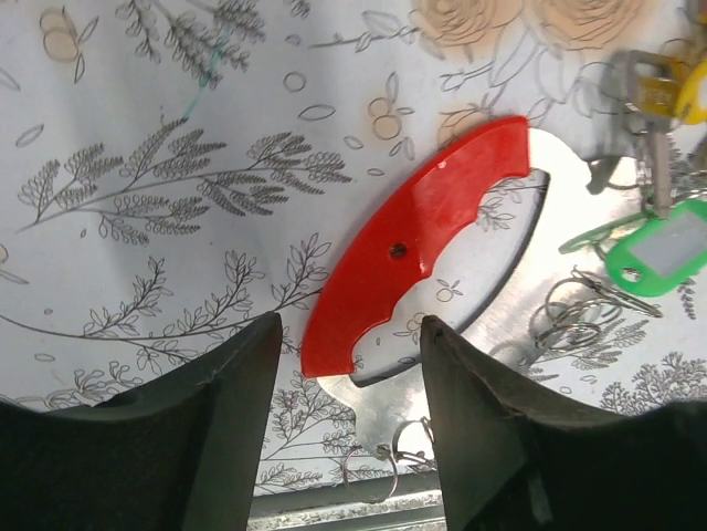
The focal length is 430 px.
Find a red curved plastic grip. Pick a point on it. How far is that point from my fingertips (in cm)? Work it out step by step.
Where the fingertips would meet: pixel (345, 325), depth ≈ 14.9 cm
Red curved plastic grip: pixel (396, 249), depth ≈ 15.2 cm
Ahead = object depth − fingertip depth = 15.2 − 14.9 = 0.3 cm
Right of the fingertips ≈ 1.8 cm
Down from the fingertips ≈ -2.6 cm
Distance = √(ahead² + right² + down²) = √(0.3² + 1.8² + (-2.6)²) = 3.2 cm
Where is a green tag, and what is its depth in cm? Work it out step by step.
Pixel: (654, 259)
Edge pixels: (646, 223), (685, 278)
Apparent size = √((685 − 646)² + (278 − 223)²) = 67 px
Real size ≈ 2.3 cm
Depth = focal length × real size ÷ apparent size = 430 × 2.3 ÷ 67 = 14.8 cm
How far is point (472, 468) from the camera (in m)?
0.087
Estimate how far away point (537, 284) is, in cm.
16.3
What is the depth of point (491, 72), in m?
0.136
